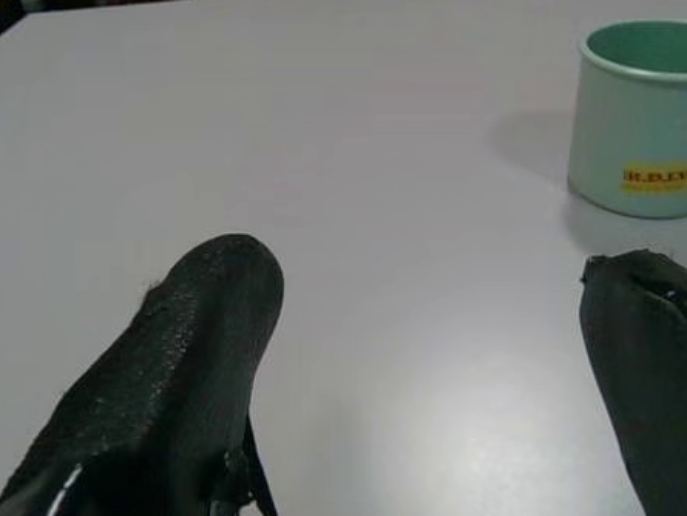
Can you tell me which is farther away, point x=618, y=105 or point x=155, y=306? -> Point x=618, y=105.
How far are point x=368, y=417 and point x=142, y=436 from each other? In mm, please. -> 189mm.
Let me know whether point x=142, y=436 is farther from the camera than 50mm. -> Yes.
Guess how far point x=274, y=147 is from the lens. In mm, please. -> 413mm.
how far away is point x=514, y=374 from the camera in this shot
In mm, please. -> 249mm.
